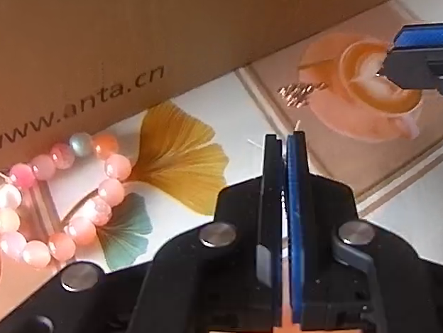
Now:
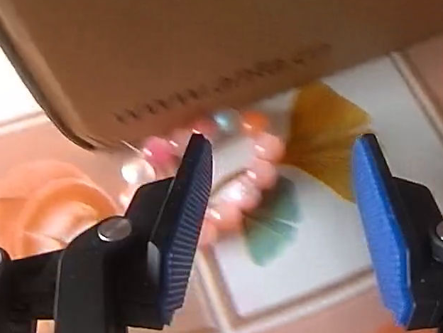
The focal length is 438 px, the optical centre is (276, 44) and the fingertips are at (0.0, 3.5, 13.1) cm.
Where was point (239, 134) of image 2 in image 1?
[92, 156]
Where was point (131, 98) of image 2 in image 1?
out of view
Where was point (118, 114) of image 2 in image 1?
out of view
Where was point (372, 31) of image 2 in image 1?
[210, 50]
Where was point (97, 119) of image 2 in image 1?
out of view
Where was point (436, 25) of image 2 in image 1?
[285, 38]
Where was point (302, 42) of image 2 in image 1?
[140, 67]
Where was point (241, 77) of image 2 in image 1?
[85, 104]
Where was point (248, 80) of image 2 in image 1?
[93, 105]
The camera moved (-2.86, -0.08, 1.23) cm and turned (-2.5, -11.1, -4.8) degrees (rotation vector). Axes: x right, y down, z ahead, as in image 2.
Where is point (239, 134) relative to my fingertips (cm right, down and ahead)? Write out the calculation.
In image 1: (92, 156)
Lens distortion: too large to triangulate
Estimated depth ≈ 15.4 cm
Right of the camera = (x - centre x) * depth / focal length = (239 - 276) * 15.4 / 438 = -1.3 cm
Down from the camera = (y - centre y) * depth / focal length = (134 - 44) * 15.4 / 438 = 3.2 cm
Offset = (right, down, depth) - fingertips = (-1.3, 3.2, 15.4) - (0.0, 3.5, 13.1) = (-1.3, -0.3, 2.3) cm
If I closed now, would that point be between the fingertips? no
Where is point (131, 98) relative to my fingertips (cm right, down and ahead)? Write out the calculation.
In image 1: out of view, so can't triangulate
Estimated depth ≈ 13.0 cm
Right of the camera ≈ -4.5 cm
Down from the camera ≈ 1.7 cm
Offset = (right, down, depth) - fingertips = (-4.5, 1.7, 13.0) - (0.0, 3.5, 13.1) = (-4.5, -1.8, -0.1) cm
If I closed now, would that point be between the fingertips? maybe
